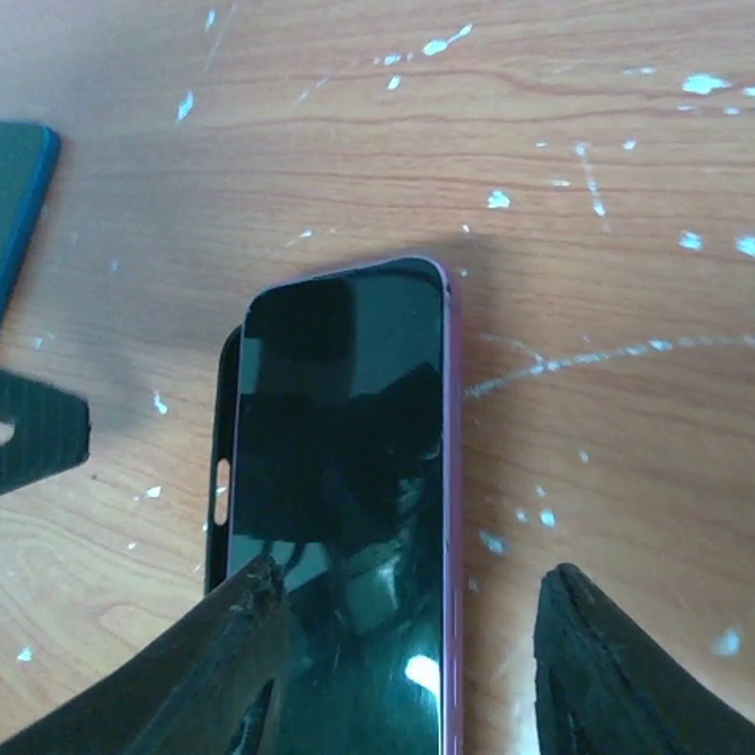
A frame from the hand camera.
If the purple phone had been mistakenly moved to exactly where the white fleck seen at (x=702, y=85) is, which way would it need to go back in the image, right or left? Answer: left
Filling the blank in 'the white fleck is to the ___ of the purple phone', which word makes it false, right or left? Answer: left
